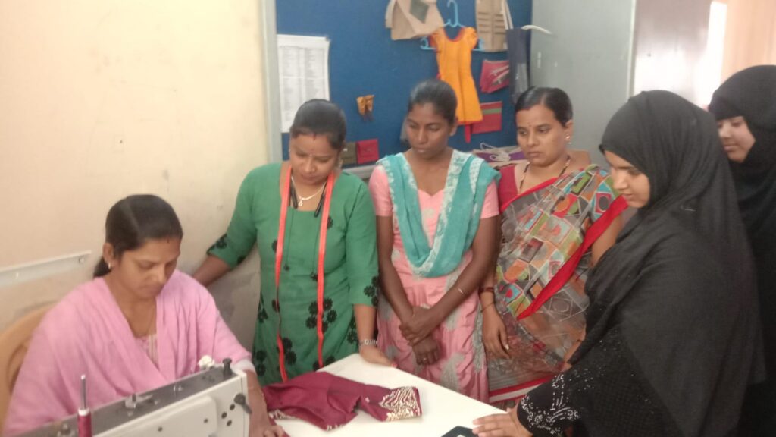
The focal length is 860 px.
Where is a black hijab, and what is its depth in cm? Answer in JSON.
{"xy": [670, 287], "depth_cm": 185.3}
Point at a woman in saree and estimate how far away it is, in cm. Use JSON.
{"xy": [543, 249], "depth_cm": 248.7}
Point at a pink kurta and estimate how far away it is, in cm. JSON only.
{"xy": [427, 293], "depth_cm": 254.9}
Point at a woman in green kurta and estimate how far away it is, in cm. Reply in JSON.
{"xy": [303, 252], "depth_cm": 233.8}
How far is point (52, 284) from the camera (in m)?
2.148
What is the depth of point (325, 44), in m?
2.685
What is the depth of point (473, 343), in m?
2.577
